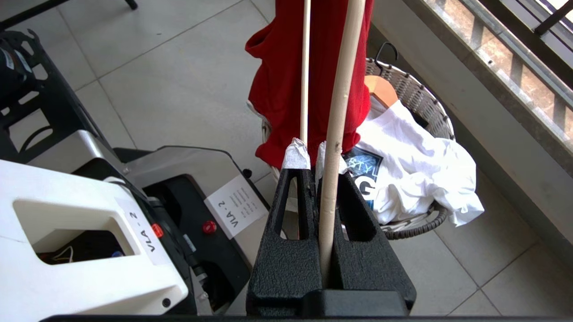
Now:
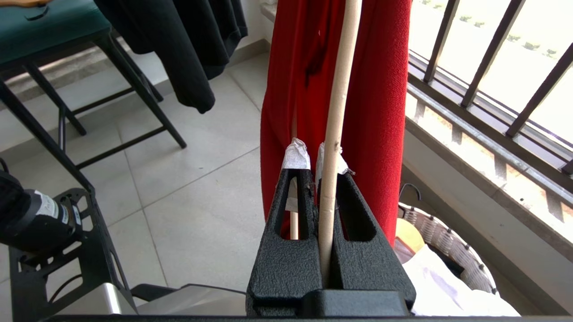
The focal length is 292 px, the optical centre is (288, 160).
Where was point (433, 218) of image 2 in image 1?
[408, 76]
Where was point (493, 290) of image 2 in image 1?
[451, 137]
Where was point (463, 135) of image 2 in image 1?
out of view
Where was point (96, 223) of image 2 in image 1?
[51, 71]
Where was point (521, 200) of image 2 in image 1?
[489, 63]
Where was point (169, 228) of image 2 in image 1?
[133, 100]
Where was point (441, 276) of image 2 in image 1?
[410, 126]
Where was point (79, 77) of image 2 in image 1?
out of view
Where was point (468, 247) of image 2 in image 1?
[436, 101]
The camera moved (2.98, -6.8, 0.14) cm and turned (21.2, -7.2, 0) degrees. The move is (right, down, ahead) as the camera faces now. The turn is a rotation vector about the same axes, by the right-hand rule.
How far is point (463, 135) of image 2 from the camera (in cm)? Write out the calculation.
In image 1: out of view, so can't triangulate
Estimated depth ≈ 75.5 cm
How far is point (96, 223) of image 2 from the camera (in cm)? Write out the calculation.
In image 1: (51, 71)
Lens distortion: small
Corrected for the turn = (51, 71) rotated by (-21.2, 7.2, 0) degrees = (114, 184)
Shift in y = 184 - 223 = -39 px
Pixels from centre = 184 - 160 = 24 px
Depth = (focal length · move down - pixels from centre · move ahead) / shift = (292 · (-6.8) - 24 · 0.14) / (-39) = (-1985.6 - 3.36) / (-39) = -1988.96 / (-39) = 51.0 cm
